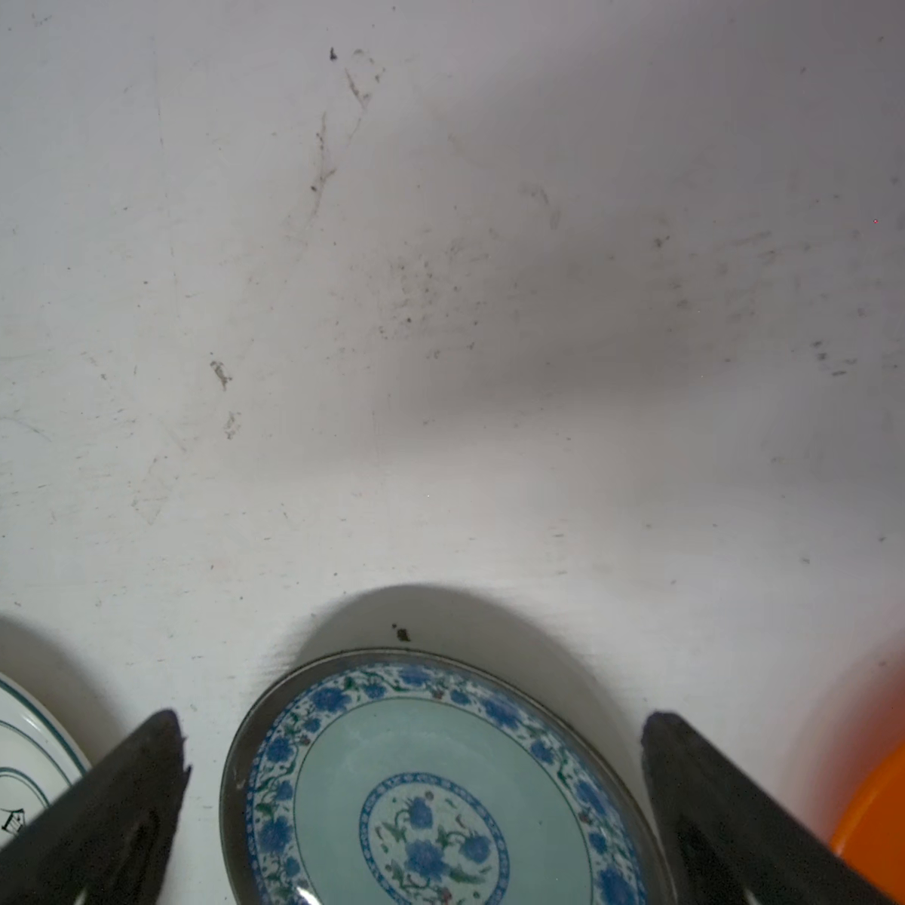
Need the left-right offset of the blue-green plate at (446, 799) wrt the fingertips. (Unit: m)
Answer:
Just about 0.014 metres to the right.
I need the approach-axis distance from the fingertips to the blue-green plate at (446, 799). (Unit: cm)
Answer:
4.4 centimetres in the pointing direction.
